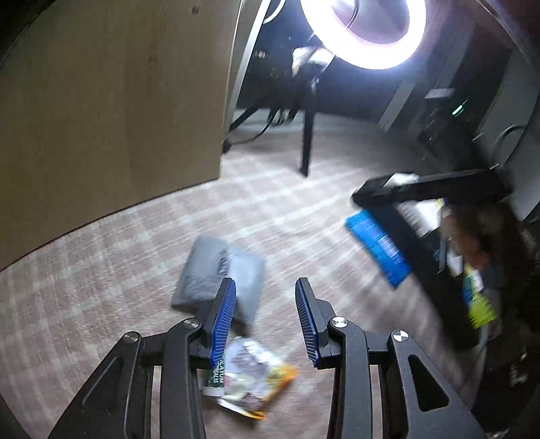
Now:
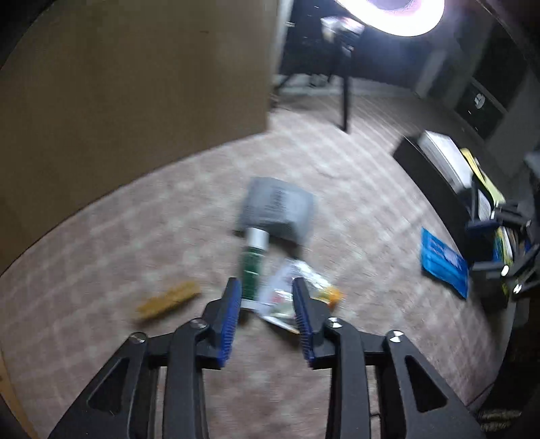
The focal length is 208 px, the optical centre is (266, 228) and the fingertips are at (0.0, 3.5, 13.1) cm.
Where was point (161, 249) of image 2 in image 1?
[99, 319]
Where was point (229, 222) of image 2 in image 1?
[168, 294]
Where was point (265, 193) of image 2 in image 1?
[210, 258]
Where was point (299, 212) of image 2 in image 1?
[246, 284]
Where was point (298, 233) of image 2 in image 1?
[245, 312]
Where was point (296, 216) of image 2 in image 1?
[243, 289]
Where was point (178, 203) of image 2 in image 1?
[115, 267]
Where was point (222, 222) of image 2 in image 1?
[160, 293]
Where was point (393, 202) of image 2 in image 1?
[355, 256]
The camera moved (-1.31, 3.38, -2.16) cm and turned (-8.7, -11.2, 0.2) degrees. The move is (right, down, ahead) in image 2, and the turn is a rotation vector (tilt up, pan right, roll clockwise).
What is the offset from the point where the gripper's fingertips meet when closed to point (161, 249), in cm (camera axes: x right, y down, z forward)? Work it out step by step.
In image 1: (99, 319)
Lens distortion: too large to triangulate
Estimated depth ≈ 16.4 cm
Right of the camera ≈ -9.2 cm
Down from the camera ≈ 1.8 cm
Offset = (right, down, depth) − fingertips = (-9.2, 1.8, 16.4) − (0.0, 3.5, 13.1) = (-9.2, -1.7, 3.3) cm
Between the fingers? no
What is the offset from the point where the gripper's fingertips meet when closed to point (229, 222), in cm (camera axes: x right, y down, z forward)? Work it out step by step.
In image 1: (168, 294)
Lens distortion: too large to triangulate
Estimated depth ≈ 18.6 cm
Right of the camera = (x − centre x) × depth ÷ focal length = (229 − 266) × 18.6 ÷ 208 = -3.3 cm
Down from the camera = (y − centre y) × depth ÷ focal length = (222 − 228) × 18.6 ÷ 208 = -0.5 cm
Offset = (right, down, depth) − fingertips = (-3.3, -0.5, 18.6) − (0.0, 3.5, 13.1) = (-3.3, -4.0, 5.5) cm
Between the fingers? no
